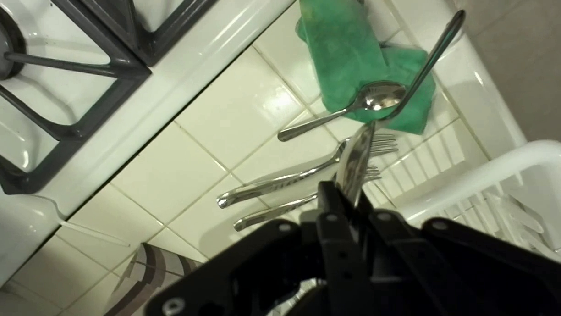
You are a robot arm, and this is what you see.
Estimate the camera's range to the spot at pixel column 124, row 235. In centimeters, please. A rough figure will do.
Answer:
approx. 41 centimeters
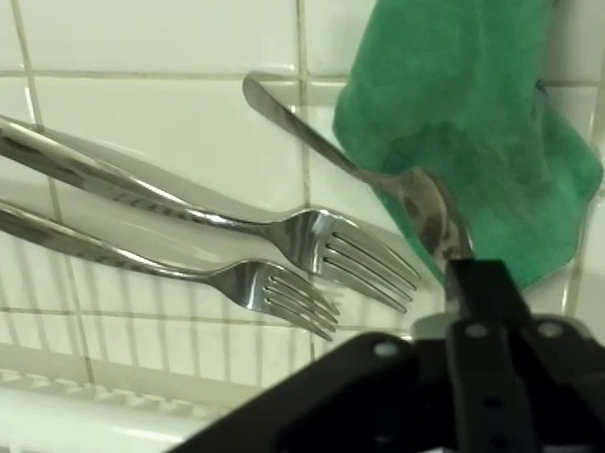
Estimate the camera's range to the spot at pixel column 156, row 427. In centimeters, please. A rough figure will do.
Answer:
approx. 19 centimeters
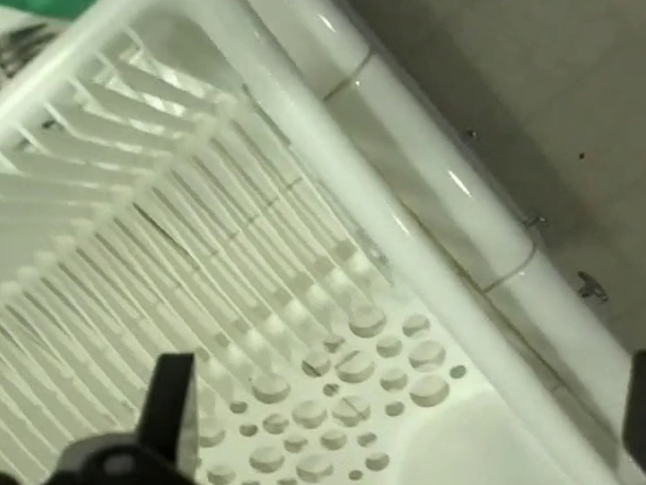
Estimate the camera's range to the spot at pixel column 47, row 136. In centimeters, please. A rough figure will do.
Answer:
approx. 33 centimeters
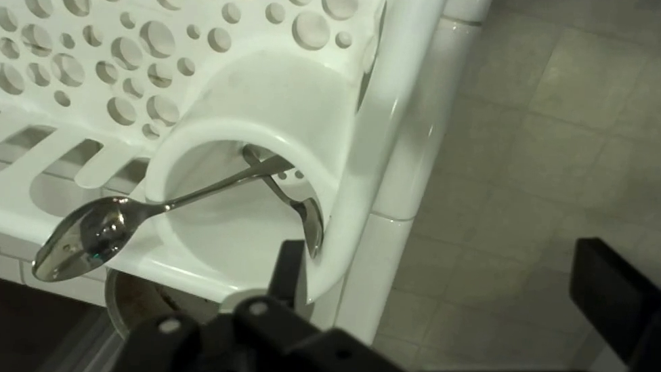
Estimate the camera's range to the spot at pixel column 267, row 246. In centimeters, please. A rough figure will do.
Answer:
approx. 32 centimeters
